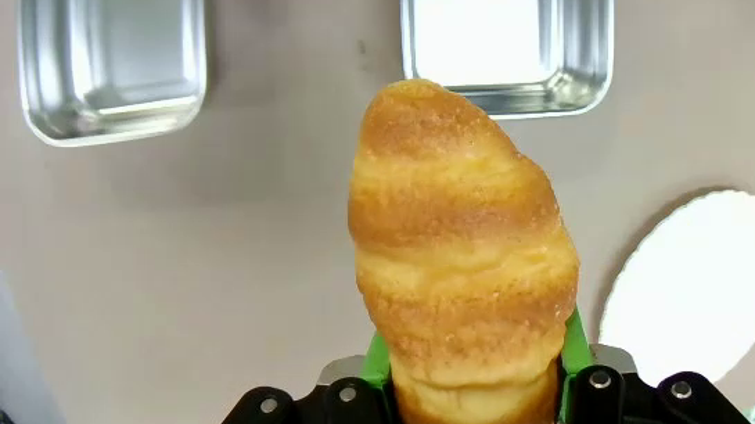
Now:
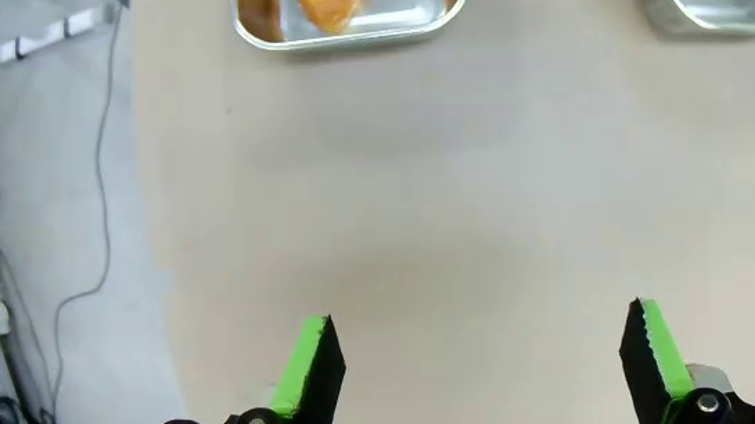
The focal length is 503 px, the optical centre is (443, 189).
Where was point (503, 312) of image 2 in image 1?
[272, 334]
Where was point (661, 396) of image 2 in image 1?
on the gripper
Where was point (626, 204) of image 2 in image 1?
hidden
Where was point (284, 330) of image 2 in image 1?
[108, 338]
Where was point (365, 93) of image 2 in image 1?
[146, 154]
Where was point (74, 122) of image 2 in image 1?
out of view
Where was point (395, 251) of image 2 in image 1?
[181, 284]
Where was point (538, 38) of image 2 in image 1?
[297, 103]
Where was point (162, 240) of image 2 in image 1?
[12, 266]
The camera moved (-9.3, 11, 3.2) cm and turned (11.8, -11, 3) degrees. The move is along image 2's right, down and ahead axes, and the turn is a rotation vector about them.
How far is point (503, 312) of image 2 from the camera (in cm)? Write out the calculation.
In image 1: (272, 334)
Lens distortion: too large to triangulate
Estimated depth: about 31.3 cm
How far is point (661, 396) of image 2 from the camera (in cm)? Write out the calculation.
In image 1: it moves with the camera, so can't triangulate
Estimated depth: about 10.1 cm
